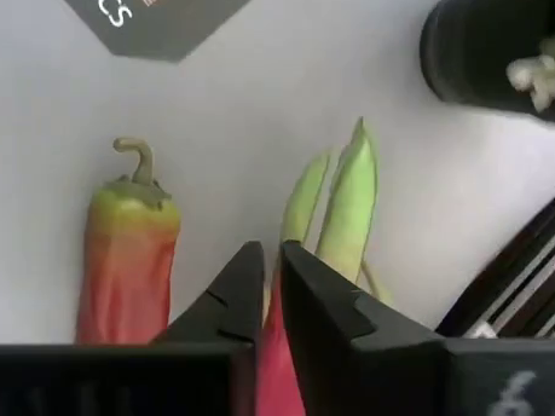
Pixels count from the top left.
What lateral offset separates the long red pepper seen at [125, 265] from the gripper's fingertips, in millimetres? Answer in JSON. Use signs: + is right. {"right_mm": -57}
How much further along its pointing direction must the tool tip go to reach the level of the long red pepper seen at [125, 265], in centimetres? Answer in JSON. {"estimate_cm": 4.1}
